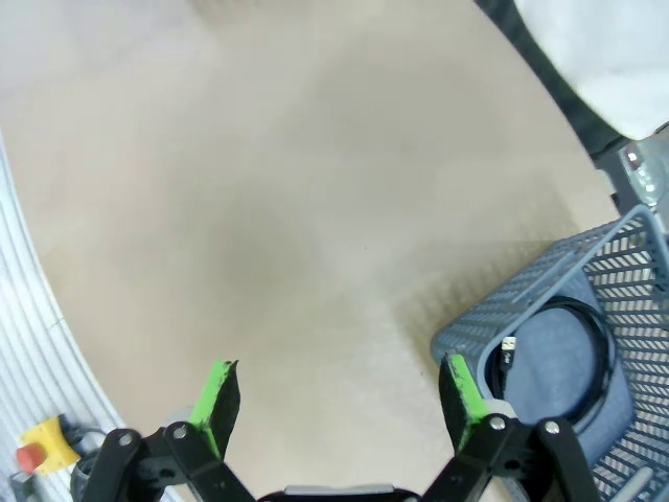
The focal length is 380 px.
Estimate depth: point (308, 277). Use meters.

The camera is 0.339m from point (308, 277).

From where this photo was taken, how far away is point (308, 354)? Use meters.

0.334m.

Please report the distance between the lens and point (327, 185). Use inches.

About 13.7in from the camera.

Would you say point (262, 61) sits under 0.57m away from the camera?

yep

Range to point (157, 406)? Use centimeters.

It's roughly 31.6cm from the lens.

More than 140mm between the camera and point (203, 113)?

yep

